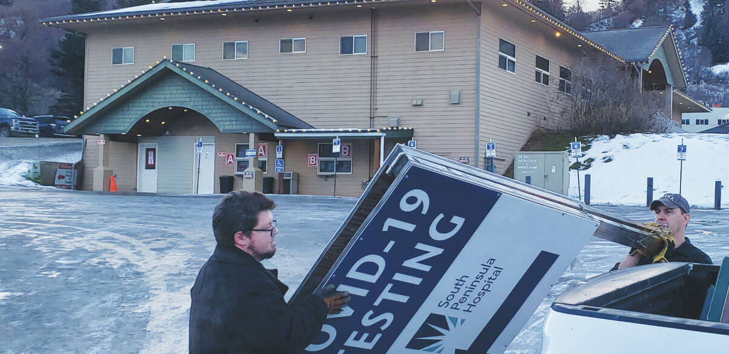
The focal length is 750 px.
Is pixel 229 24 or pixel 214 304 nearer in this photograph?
pixel 214 304

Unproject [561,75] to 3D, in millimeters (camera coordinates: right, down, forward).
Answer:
(8988, -4667, 33739)

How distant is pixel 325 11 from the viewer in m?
30.0

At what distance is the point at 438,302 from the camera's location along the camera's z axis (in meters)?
3.08

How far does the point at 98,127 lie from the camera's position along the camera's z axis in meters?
32.0

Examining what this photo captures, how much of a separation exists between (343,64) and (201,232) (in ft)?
53.4

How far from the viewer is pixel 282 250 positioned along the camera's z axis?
39.6ft

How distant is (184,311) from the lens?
8.02 meters

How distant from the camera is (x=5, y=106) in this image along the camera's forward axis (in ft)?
257

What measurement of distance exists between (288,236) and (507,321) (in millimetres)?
10826

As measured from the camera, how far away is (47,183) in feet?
124

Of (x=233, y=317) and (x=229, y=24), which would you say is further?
(x=229, y=24)

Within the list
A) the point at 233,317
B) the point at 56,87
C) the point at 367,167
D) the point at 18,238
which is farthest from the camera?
the point at 56,87

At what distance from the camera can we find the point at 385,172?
3.00m

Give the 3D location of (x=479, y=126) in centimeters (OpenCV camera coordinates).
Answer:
(417, -183, 2701)

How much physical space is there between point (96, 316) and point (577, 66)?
30085mm

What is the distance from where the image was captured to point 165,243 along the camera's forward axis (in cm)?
1302

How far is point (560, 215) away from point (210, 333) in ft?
4.58

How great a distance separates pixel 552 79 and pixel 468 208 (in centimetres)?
3155

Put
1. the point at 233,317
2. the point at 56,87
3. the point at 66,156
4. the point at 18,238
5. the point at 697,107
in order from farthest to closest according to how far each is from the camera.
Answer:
the point at 56,87
the point at 697,107
the point at 66,156
the point at 18,238
the point at 233,317

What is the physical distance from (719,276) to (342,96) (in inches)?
1058

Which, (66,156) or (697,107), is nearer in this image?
(66,156)

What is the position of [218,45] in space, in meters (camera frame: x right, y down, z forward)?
(-5.98, -5.45, 32.57)
